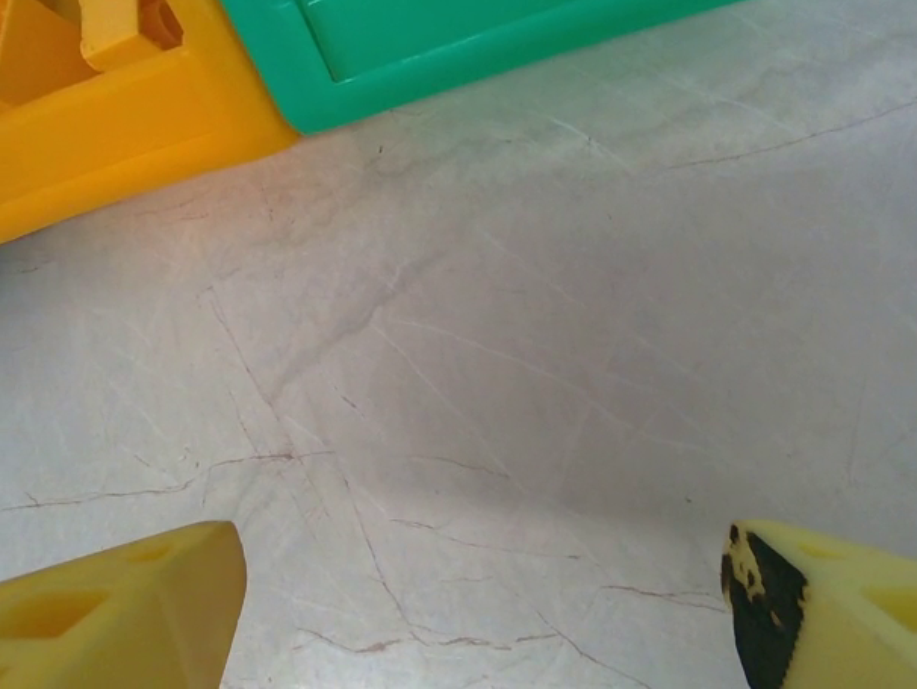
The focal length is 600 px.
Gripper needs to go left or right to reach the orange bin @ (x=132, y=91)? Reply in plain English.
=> Aligning the TCP with the orange bin requires a shift to the left.
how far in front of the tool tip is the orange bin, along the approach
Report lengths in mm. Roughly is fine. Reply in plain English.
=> Along where the gripper points, the separation between its tips and the orange bin is 82 mm.
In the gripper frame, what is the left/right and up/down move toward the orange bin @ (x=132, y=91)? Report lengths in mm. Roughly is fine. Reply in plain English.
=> The sideways and vertical offset from the gripper's axis to the orange bin @ (x=132, y=91) is 82 mm to the left and 61 mm up.
